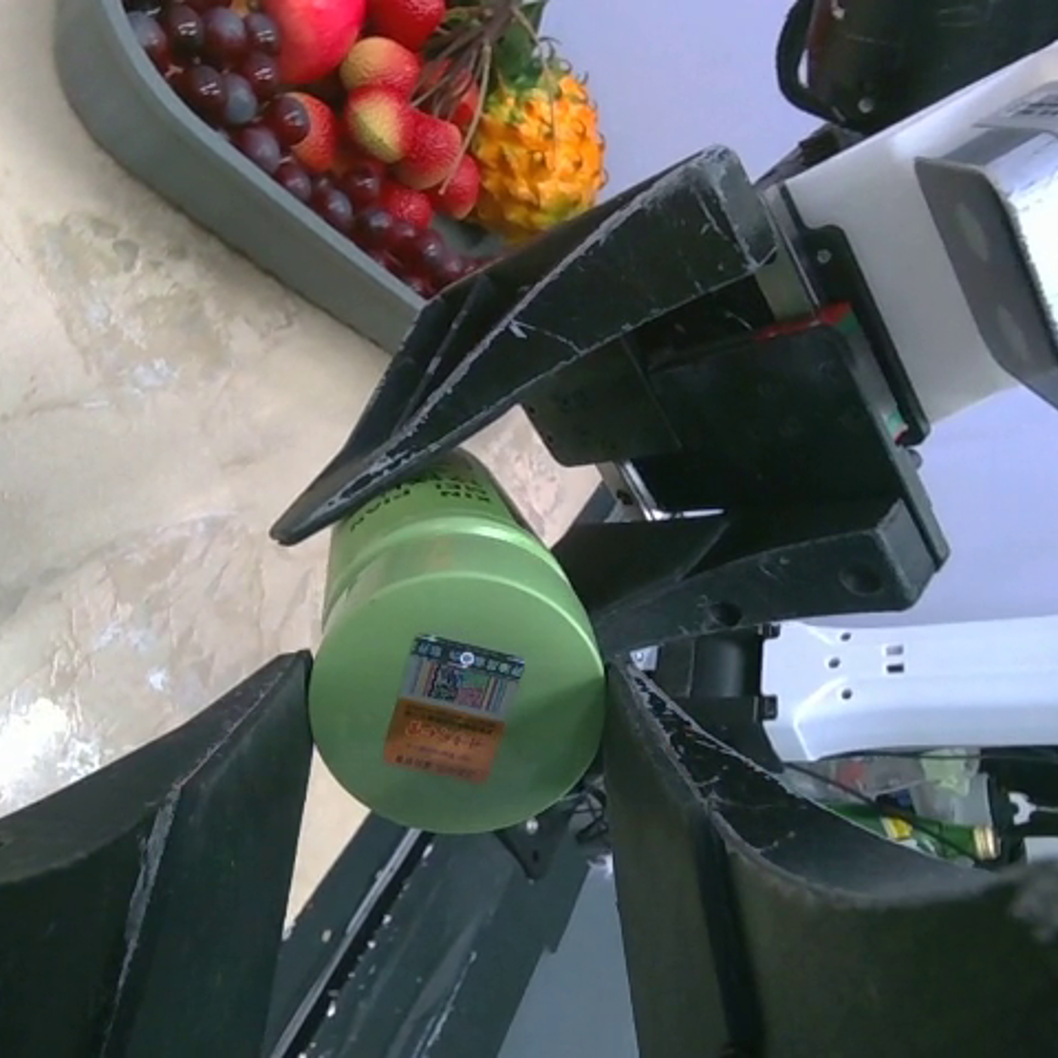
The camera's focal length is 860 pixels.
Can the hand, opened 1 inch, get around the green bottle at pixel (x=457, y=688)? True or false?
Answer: false
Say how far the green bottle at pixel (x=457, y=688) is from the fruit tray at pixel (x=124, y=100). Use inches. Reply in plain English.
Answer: Roughly 12.0 inches.
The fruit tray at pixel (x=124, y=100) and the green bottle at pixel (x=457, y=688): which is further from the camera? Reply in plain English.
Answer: The fruit tray is the farther one.
